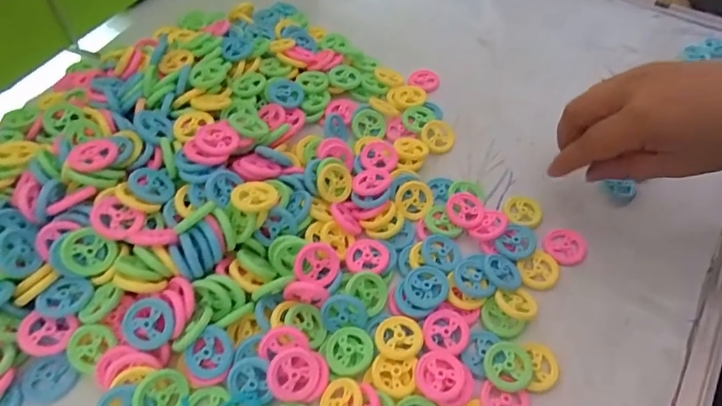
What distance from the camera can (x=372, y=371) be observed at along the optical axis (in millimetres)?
287

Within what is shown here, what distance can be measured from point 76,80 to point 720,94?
513mm

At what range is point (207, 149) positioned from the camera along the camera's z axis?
0.340m

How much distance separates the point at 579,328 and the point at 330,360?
0.585 ft

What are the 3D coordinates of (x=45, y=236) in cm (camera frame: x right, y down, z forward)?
(-19.9, 2.1, 31.5)

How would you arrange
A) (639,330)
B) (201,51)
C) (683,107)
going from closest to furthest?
(683,107) < (639,330) < (201,51)

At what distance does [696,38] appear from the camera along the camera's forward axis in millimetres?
509

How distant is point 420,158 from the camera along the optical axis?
0.381 metres

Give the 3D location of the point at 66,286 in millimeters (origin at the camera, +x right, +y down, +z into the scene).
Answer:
(-184, 53, 312)

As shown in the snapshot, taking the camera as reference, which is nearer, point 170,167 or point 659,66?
point 659,66

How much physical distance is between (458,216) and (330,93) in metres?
0.174

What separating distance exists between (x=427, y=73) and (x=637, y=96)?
21.5 centimetres

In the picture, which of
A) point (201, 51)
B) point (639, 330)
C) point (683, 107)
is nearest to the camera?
point (683, 107)

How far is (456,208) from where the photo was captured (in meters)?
0.353

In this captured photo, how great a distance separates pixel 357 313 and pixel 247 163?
5.31 inches

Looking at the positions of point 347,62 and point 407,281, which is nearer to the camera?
point 407,281

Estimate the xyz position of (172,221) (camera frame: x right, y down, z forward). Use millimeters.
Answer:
(-126, 12, 330)

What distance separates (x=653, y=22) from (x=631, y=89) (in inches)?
12.92

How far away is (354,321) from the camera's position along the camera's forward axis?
0.304m

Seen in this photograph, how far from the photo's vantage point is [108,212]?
1.037ft

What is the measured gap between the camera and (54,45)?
1.555 ft

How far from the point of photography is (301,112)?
0.417 meters

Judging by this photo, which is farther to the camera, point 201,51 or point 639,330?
point 201,51
